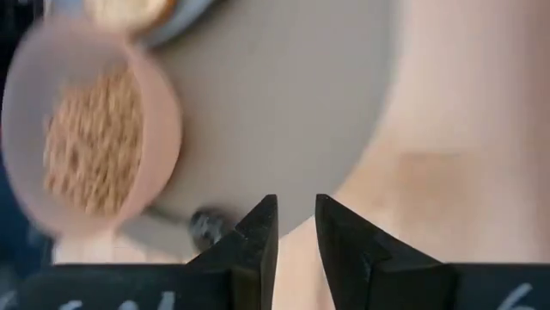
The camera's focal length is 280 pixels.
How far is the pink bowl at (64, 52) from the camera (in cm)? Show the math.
Actual size ~ 17.0 cm
Opposite edges: (91, 26), (91, 231)
Apparent size = 231 - 26 = 205 px
Depth = focal length * actual size / apparent size = 280 * 17.0 / 205 = 23.2 cm
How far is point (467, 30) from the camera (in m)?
0.167
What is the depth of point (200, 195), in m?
0.244
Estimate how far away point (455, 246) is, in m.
0.175
